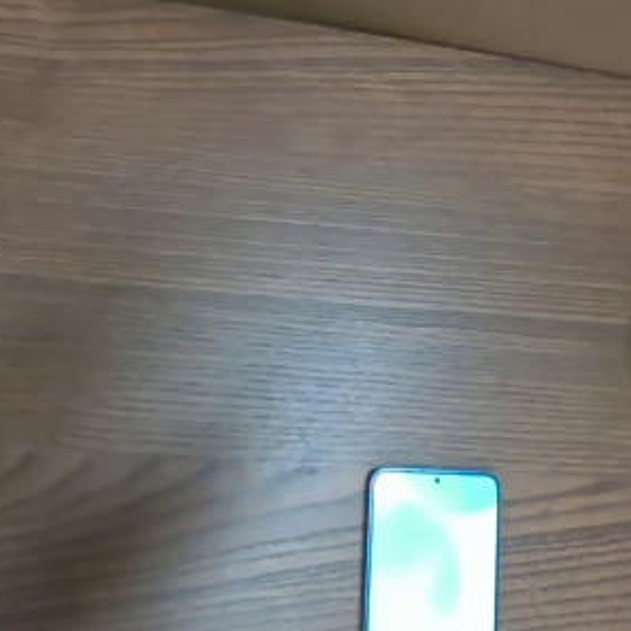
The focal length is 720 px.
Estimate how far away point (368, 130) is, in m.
0.416
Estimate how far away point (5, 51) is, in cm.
38.0
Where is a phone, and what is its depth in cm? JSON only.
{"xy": [434, 504], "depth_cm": 39.2}
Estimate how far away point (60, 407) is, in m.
0.367
